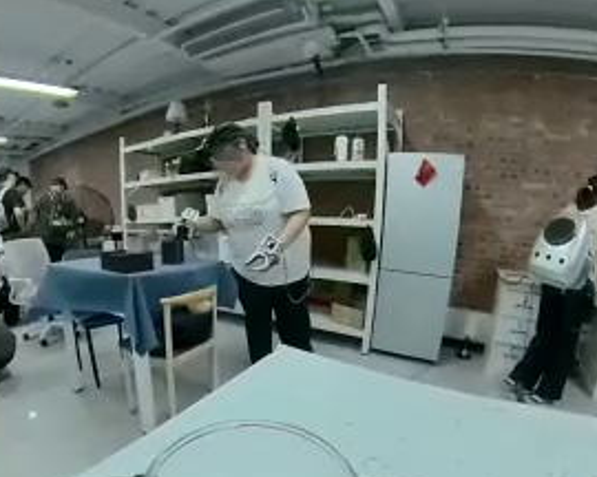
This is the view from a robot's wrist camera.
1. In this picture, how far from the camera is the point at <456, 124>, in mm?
2775 mm
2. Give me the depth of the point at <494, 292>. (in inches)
104.1 in
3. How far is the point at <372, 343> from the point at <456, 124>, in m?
1.940 m
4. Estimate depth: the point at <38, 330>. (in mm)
2331 mm
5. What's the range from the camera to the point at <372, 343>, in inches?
98.1 in
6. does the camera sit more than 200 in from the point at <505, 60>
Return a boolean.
False
